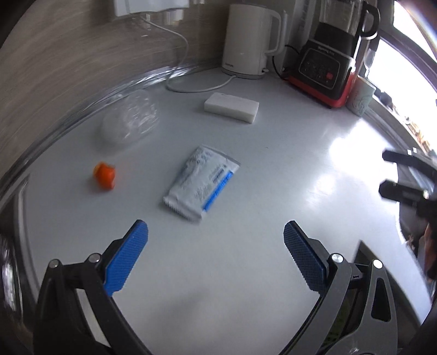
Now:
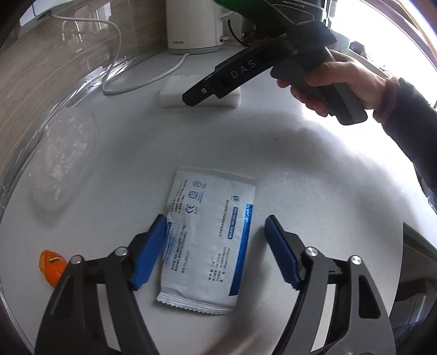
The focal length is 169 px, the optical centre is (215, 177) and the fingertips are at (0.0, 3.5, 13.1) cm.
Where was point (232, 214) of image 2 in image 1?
[219, 171]
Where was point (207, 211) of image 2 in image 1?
[207, 166]
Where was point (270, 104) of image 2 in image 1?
[274, 127]
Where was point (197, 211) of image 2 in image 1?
[202, 164]
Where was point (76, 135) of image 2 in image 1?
[148, 109]
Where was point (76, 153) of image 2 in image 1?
[146, 119]
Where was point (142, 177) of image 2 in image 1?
[180, 143]
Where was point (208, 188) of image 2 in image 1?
[212, 157]
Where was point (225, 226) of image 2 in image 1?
[214, 175]
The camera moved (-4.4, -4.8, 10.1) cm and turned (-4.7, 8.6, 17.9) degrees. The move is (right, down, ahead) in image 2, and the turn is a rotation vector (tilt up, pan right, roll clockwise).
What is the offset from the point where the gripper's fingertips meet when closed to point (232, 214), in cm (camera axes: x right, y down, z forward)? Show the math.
In image 1: (219, 171)
Lens distortion: small
Without the rotation = (219, 171) rotated by (4.7, -8.6, -17.9) degrees = (190, 160)
Shift in y = 160 - 214 = -54 px
Pixels from centre = 160 - 177 = -17 px
Depth = (focal length * move down - pixels from centre * move ahead) / shift = (169 * (-4.8) - (-17) * 10.1) / (-54) = (-811.2 - (-171.7)) / (-54) = -639.5 / (-54) = 11.8 cm
Right of the camera = (x - centre x) * depth / focal length = (232 - 215) * 11.8 / 169 = 1.2 cm
Down from the camera = (y - centre y) * depth / focal length = (214 - 177) * 11.8 / 169 = 2.6 cm
From the fingertips = (right, down, depth) - fingertips = (1.2, 2.6, 11.8) - (0.0, 3.5, 13.1) = (1.2, -0.9, -1.3) cm
Between the fingers? maybe
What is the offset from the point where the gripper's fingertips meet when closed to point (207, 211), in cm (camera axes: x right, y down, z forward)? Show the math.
In image 1: (207, 166)
Lens distortion: small
Without the rotation = (207, 166) rotated by (4.7, -8.6, -17.9) degrees = (176, 159)
Shift in y = 159 - 211 = -52 px
Pixels from centre = 159 - 177 = -18 px
Depth = (focal length * move down - pixels from centre * move ahead) / shift = (169 * (-4.8) - (-18) * 10.1) / (-52) = (-811.2 - (-181.8)) / (-52) = -629.4 / (-52) = 12.1 cm
Right of the camera = (x - centre x) * depth / focal length = (207 - 215) * 12.1 / 169 = -0.6 cm
Down from the camera = (y - centre y) * depth / focal length = (211 - 177) * 12.1 / 169 = 2.4 cm
From the fingertips = (right, down, depth) - fingertips = (-0.6, 2.4, 12.1) - (0.0, 3.5, 13.1) = (-0.6, -1.1, -1.0) cm
Between the fingers? maybe
